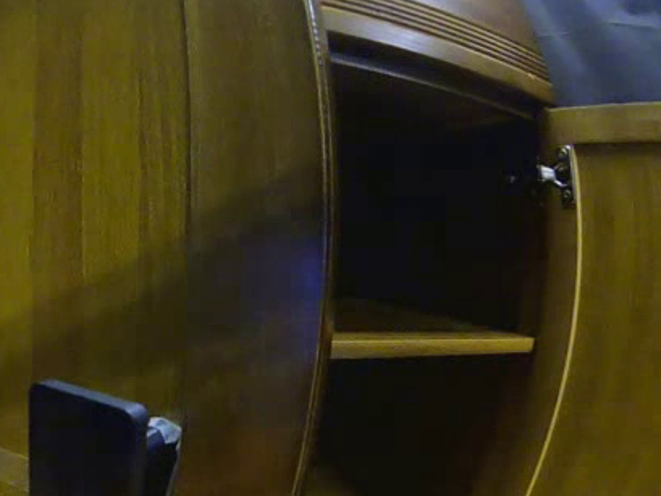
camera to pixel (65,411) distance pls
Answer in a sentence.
From the viewpoint of this photo, pixel (65,411) is 9 cm away.
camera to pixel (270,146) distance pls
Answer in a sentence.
From the viewpoint of this photo, pixel (270,146) is 14 cm away.
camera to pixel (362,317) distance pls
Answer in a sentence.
From the viewpoint of this photo, pixel (362,317) is 43 cm away.
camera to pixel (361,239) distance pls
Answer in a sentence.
From the viewpoint of this photo, pixel (361,239) is 61 cm away.
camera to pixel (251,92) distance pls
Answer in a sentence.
From the viewpoint of this photo, pixel (251,92) is 14 cm away.
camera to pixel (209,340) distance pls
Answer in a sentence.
From the viewpoint of this photo, pixel (209,340) is 14 cm away.
